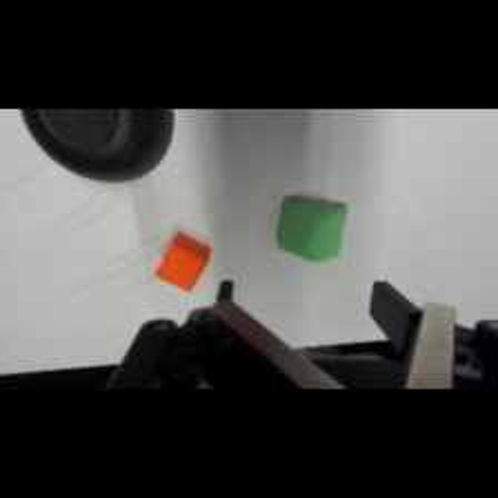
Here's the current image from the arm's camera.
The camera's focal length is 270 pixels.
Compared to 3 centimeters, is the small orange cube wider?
Yes
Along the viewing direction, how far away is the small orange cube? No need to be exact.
Approx. 37 centimeters
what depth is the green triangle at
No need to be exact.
Approx. 37 centimeters
